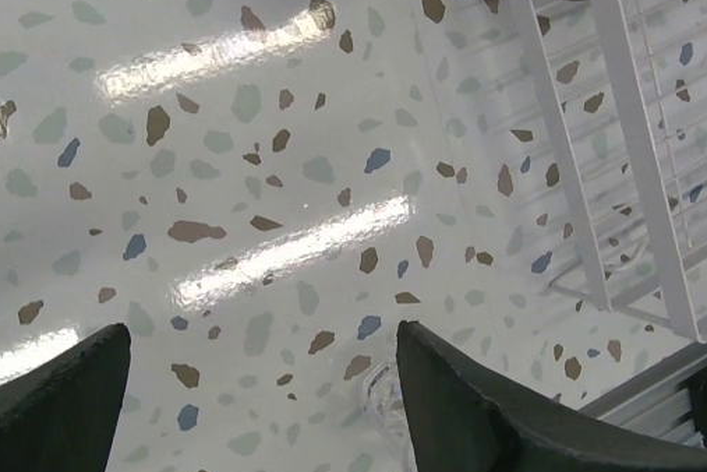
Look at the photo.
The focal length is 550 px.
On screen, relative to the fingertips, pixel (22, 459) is lower.
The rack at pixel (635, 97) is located 21 centimeters from the end effector's fingertips.
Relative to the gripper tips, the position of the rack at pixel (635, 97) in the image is higher.
